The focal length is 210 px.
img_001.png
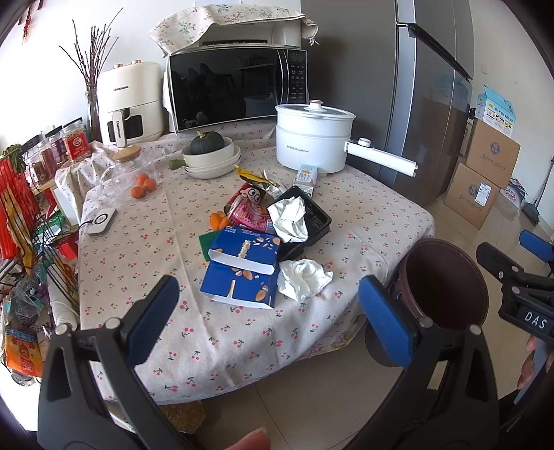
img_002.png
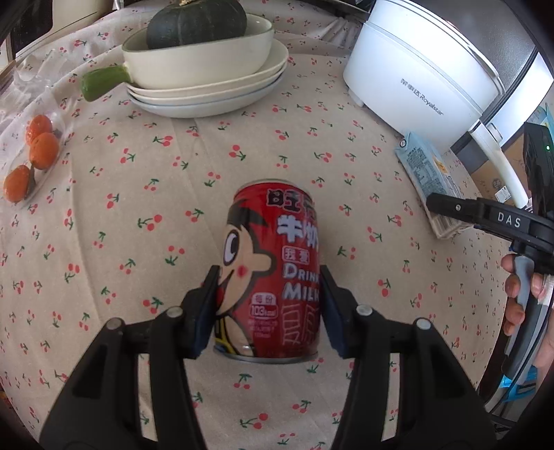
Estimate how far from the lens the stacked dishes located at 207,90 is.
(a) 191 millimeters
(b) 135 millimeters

b

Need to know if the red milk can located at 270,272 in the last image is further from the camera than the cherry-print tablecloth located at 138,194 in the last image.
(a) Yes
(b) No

b

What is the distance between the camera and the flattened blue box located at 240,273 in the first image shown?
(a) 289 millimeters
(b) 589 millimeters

a

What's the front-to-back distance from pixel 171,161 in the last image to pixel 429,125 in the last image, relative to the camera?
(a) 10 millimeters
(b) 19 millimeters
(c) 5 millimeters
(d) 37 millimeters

d

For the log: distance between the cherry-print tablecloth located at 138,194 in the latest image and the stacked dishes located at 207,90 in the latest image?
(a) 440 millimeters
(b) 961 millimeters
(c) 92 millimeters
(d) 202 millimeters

c

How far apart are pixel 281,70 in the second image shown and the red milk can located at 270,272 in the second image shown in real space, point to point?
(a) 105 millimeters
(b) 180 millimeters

b

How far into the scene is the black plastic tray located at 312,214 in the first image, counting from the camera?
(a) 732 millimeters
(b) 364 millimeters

b

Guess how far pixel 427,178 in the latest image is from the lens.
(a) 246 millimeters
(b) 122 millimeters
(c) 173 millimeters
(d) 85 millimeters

c

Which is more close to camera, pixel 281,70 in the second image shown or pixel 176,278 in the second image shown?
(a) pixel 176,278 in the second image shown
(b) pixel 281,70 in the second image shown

a

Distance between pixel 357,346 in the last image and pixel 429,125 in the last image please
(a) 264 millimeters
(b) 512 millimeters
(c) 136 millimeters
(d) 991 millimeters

a

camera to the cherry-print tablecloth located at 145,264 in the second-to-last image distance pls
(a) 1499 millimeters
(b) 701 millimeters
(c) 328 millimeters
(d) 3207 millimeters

c

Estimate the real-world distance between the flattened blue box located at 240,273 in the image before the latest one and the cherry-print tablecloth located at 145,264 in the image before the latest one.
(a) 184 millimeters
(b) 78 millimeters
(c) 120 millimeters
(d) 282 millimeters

a

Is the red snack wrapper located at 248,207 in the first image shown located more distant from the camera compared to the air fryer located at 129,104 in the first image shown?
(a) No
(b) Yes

a

